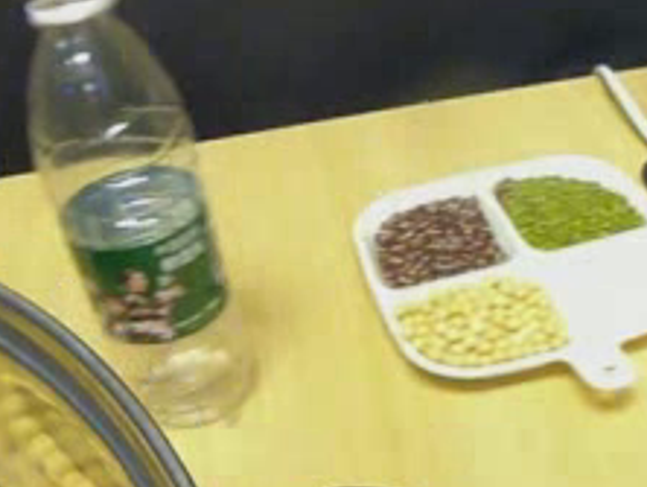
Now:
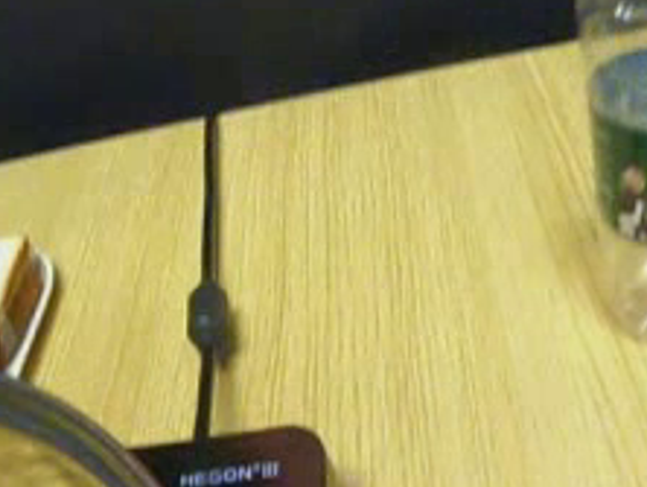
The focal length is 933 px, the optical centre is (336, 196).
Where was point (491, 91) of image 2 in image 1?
hidden
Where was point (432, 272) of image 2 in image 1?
hidden
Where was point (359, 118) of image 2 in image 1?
[2, 201]
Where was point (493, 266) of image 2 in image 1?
hidden
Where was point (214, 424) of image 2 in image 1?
out of view
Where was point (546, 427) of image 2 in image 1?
out of view
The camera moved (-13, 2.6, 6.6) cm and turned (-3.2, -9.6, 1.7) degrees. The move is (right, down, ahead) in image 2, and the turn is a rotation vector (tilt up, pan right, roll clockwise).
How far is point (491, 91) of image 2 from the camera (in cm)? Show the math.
Match in image 1: hidden, so can't triangulate
Depth ≈ 52.7 cm
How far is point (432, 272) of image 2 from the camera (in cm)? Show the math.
Match in image 1: hidden, so can't triangulate
Depth ≈ 40.7 cm
